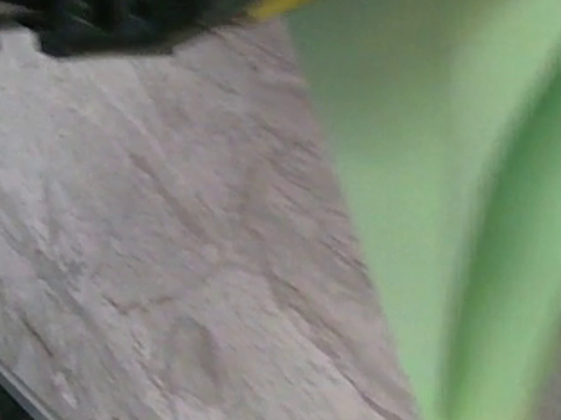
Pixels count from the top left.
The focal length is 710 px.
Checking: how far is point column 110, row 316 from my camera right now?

0.267 m

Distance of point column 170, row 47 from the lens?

0.105 m

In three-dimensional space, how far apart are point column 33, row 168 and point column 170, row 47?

0.206 m

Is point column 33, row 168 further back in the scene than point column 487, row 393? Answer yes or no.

Yes

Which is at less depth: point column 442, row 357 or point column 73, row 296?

Point column 442, row 357

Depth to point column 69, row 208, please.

0.276 m

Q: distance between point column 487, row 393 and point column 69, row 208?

0.184 m

